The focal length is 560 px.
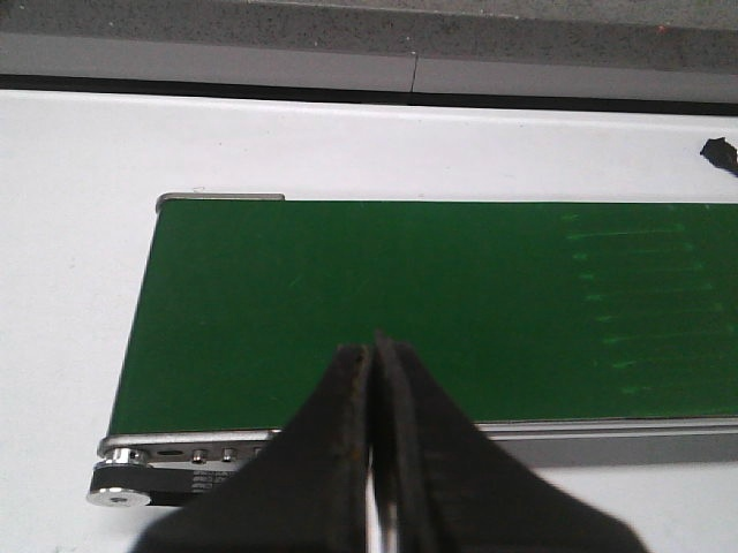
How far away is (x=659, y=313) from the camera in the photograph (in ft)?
1.077

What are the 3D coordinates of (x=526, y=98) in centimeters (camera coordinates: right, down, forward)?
(15.0, -14.7, 54.6)

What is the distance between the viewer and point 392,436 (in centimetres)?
8.9

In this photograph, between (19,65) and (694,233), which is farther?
(19,65)

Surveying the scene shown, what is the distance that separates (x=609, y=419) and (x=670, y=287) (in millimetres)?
101

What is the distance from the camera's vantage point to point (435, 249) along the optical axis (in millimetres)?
346

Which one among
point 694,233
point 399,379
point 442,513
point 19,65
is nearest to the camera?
point 442,513

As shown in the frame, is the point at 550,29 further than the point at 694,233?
Yes

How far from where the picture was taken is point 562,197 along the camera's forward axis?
0.478 m

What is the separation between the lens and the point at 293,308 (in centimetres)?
31.4

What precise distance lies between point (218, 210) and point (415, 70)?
25.1cm

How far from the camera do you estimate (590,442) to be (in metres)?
0.324

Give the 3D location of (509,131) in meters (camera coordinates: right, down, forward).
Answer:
(0.129, -0.110, 0.525)

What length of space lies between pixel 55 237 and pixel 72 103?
157mm

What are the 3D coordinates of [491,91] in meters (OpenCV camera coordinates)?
(0.115, -0.151, 0.538)

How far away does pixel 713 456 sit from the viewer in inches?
13.45

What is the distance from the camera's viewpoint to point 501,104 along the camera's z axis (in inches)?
21.53

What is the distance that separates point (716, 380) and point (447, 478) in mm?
296

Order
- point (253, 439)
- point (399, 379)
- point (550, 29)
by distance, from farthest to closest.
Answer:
point (550, 29) > point (253, 439) > point (399, 379)

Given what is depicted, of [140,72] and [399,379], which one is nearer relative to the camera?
[399,379]

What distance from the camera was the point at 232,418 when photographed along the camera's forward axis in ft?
0.894

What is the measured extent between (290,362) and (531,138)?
337 millimetres

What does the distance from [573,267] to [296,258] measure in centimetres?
16.7
